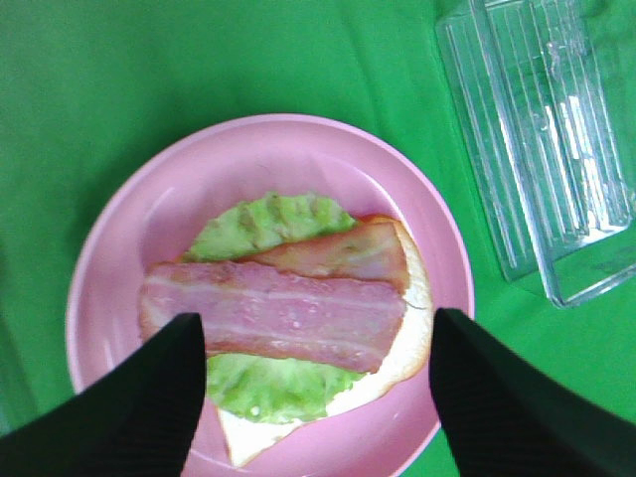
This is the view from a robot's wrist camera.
If the gripper stays where it is, which is closer to its fingertips, the sandwich or the plate seen at x=233, y=161? -> The sandwich
vertically in the picture, does the plate seen at x=233, y=161 go down or up to reach the green cloth seen at x=106, y=81? -> Up
What's the horizontal direction, as seen in this image, that the green cloth seen at x=106, y=81 should be moved to line up with the gripper? -> Right
